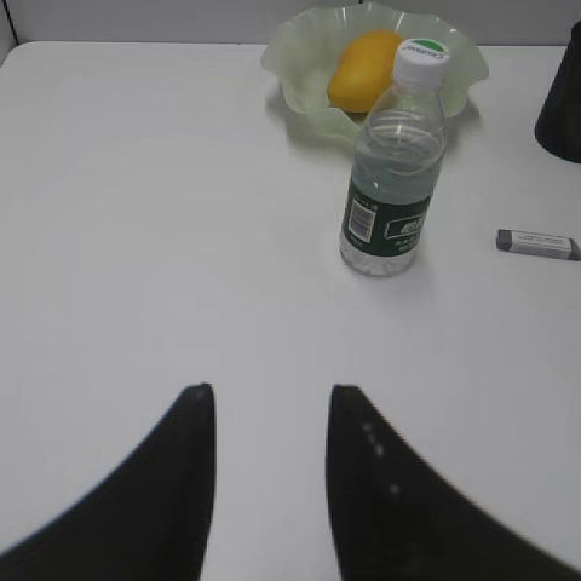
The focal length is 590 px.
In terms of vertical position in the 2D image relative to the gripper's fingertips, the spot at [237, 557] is further down.
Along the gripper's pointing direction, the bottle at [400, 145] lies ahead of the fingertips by 0.277 m.
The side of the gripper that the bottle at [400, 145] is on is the right.
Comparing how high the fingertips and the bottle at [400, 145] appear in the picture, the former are lower.
